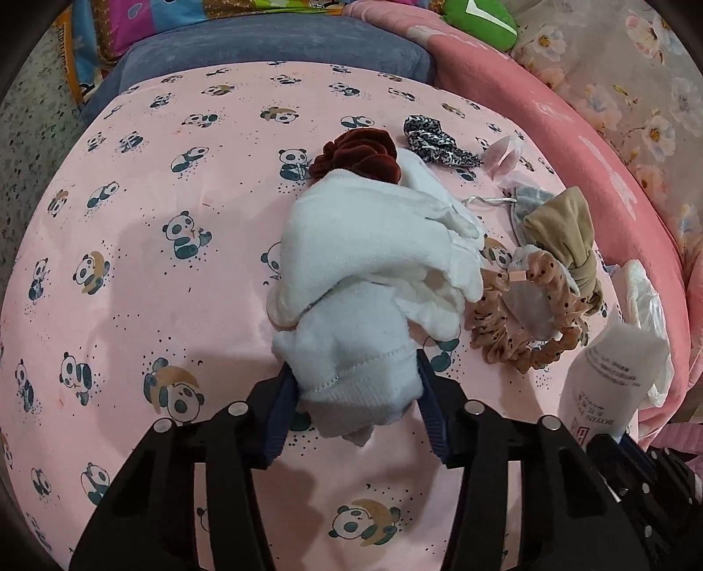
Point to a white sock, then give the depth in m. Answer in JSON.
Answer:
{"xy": [360, 369], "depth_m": 0.089}

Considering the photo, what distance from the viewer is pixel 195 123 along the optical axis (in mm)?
174

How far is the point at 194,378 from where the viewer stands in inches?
4.18

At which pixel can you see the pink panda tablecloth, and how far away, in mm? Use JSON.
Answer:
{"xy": [154, 272], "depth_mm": 119}

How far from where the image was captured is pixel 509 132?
0.315 meters

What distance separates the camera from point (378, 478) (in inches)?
4.23

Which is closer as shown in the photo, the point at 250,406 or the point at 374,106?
the point at 250,406

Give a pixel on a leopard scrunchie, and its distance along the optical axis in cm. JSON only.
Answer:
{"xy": [431, 140], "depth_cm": 19.0}

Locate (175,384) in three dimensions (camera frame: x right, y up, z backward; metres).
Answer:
(-0.087, -0.046, -0.102)

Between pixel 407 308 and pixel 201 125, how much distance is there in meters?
0.223

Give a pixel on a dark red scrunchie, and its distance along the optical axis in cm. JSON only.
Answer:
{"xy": [356, 153], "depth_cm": 12.4}

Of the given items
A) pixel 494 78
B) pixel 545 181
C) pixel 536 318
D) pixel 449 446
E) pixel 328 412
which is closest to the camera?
pixel 449 446

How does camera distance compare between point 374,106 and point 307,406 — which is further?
point 374,106

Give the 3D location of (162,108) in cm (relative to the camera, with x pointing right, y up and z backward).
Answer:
(-20.3, 18.7, -17.8)

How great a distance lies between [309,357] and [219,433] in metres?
0.042

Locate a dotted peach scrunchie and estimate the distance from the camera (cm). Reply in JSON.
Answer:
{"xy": [519, 325], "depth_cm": 15.0}

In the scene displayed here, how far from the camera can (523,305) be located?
142 millimetres

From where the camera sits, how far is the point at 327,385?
0.091 metres

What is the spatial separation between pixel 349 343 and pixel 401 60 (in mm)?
658

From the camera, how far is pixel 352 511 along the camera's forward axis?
9.7 cm

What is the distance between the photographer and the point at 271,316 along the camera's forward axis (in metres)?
0.127

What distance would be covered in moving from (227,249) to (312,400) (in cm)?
9.3
